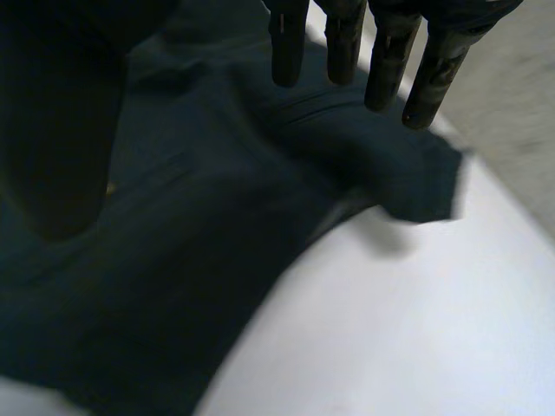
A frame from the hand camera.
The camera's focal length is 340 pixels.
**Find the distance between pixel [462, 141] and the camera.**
about 24.7 in

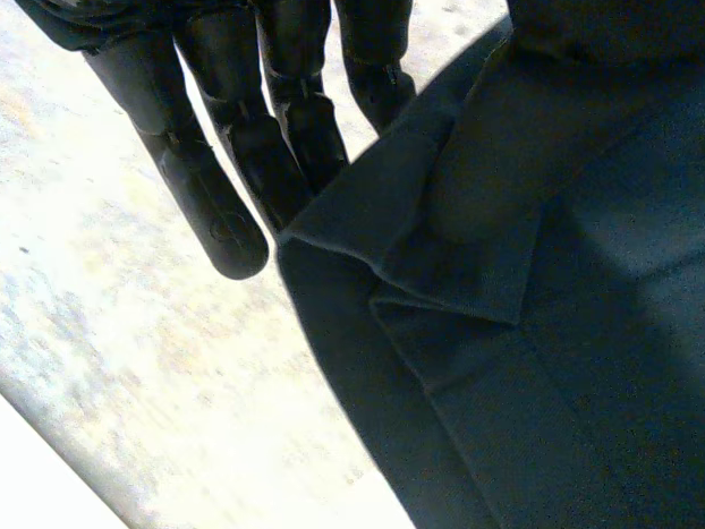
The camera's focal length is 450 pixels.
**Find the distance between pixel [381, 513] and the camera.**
about 18.8 in

